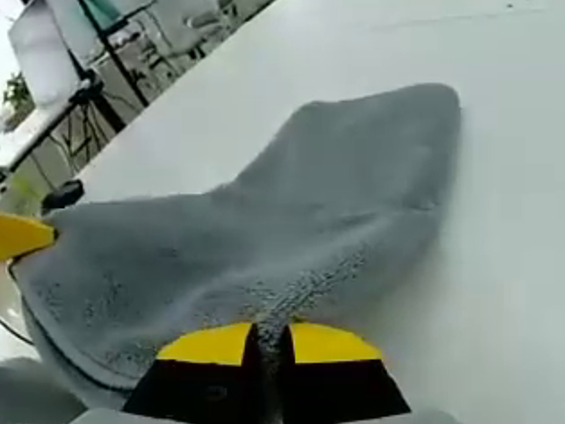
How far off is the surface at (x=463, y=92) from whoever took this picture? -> 33 centimeters
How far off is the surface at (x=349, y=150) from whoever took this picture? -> 31 centimeters
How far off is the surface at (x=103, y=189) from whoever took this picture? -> 56 centimeters
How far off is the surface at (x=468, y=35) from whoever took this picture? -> 39 centimeters
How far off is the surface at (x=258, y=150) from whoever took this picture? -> 43 centimeters
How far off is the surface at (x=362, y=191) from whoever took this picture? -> 27 centimeters
